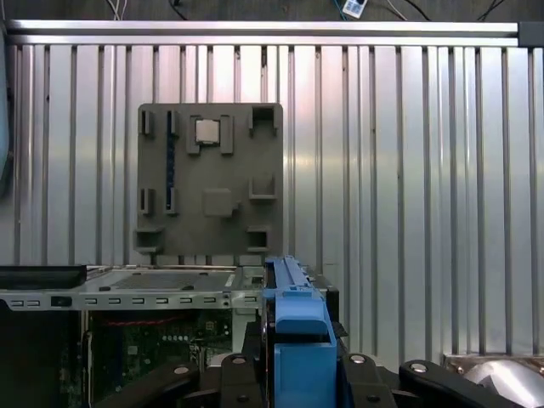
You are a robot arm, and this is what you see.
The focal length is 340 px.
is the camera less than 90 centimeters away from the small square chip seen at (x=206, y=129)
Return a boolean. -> true
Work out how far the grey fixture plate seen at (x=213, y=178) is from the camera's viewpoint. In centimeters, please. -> 48.1 centimeters
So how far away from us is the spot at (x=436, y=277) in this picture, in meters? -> 0.491 meters
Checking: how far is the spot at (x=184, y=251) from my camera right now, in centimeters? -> 47.7 centimeters
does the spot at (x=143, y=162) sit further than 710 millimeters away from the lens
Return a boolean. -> false
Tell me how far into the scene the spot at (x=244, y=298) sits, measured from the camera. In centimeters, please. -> 31.5 centimeters
